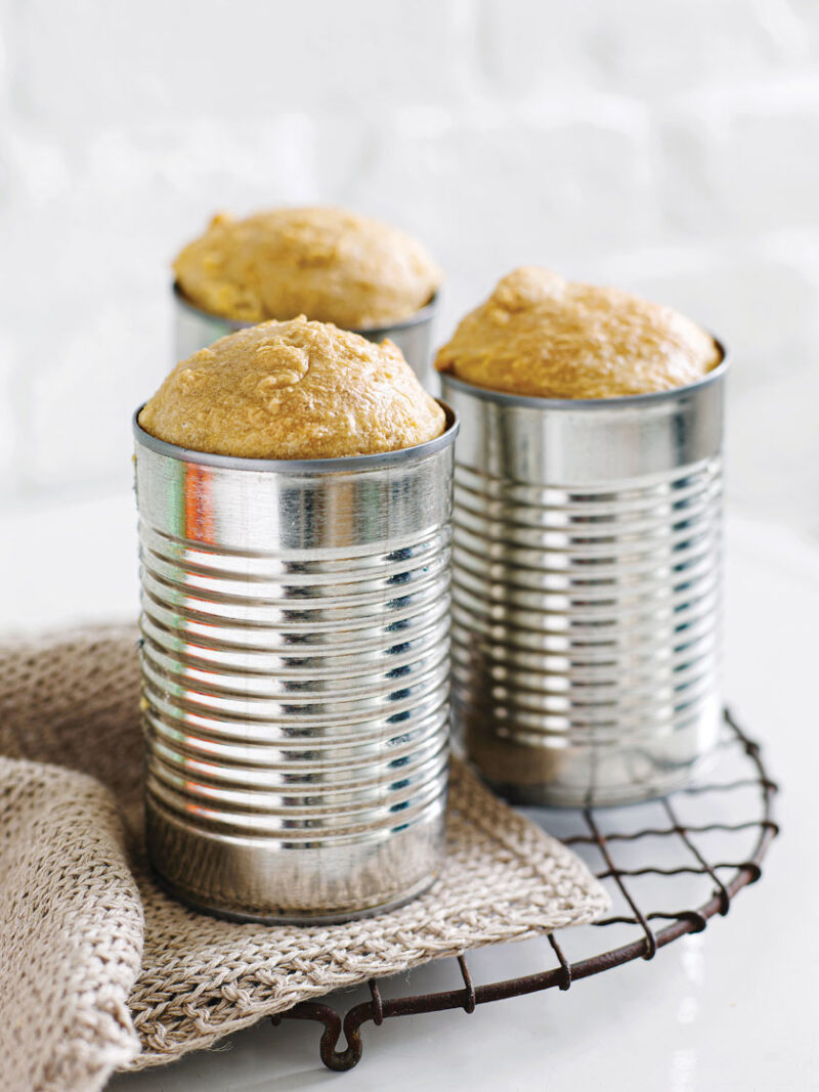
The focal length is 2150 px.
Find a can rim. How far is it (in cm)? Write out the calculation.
Position in the image: (303, 465)
Opposite edges: (142, 444), (454, 438)
Span in pixels = sqrt((454 - 142)^2 + (444 - 438)^2) = 312 px
Actual span: about 7.1 cm
Depth = focal length * actual span / span in pixels = 2150 * 7.1 / 312 = 48.9 cm
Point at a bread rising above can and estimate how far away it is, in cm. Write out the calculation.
Position in the image: (294, 395)
Opposite edges: (145, 404), (431, 397)
Span in pixels = sqrt((431 - 145)^2 + (404 - 397)^2) = 286 px
Actual span: about 6.7 cm
Depth = focal length * actual span / span in pixels = 2150 * 6.7 / 286 = 50.4 cm
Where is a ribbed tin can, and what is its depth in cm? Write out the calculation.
Position in the image: (296, 679)
Opposite edges: (296, 460), (296, 918)
Span in pixels = 918 - 460 = 458 px
Actual span: about 10.9 cm
Depth = focal length * actual span / span in pixels = 2150 * 10.9 / 458 = 51.2 cm
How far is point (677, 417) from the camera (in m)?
0.564
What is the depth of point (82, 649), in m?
0.613
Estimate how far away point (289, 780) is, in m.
0.513
